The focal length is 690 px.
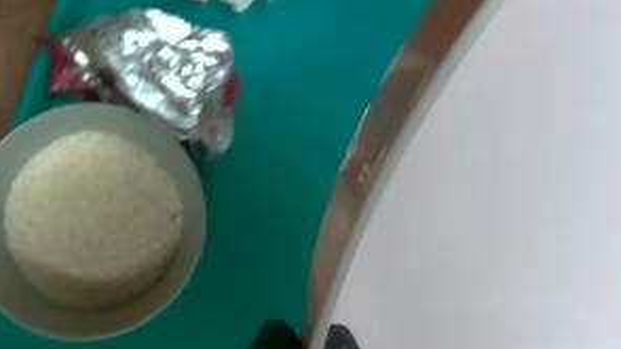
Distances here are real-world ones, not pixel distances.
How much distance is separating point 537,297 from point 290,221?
0.297 meters

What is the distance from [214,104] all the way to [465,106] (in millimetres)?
307

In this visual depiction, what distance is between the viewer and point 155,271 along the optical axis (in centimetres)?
39.2

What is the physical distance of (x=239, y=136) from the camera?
1.382ft

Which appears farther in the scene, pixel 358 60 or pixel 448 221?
pixel 358 60

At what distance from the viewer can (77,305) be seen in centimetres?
38.3

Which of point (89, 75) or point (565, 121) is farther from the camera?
point (89, 75)

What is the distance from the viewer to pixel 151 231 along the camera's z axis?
1.286 feet

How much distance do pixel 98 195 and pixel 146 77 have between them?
0.072 metres

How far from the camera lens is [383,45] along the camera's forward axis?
1.466ft

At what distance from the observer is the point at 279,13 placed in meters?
0.434

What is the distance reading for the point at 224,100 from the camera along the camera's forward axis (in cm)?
40.5

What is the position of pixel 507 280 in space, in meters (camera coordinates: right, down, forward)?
(0.036, 0.019, 0.128)

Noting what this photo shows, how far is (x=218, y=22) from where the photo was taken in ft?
1.392

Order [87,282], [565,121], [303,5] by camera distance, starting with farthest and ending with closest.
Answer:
[303,5]
[87,282]
[565,121]

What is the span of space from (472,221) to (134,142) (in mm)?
300

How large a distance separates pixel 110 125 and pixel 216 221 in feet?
0.279

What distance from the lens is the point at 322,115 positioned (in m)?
0.434

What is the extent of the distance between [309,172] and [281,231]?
4.0 cm

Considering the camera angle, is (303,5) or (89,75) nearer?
(89,75)

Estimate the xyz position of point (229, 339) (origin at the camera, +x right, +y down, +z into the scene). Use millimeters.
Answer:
(-48, 95, 411)

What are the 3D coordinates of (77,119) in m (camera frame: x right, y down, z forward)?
(-0.126, -0.030, 0.368)

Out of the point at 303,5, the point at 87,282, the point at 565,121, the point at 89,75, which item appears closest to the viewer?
the point at 565,121
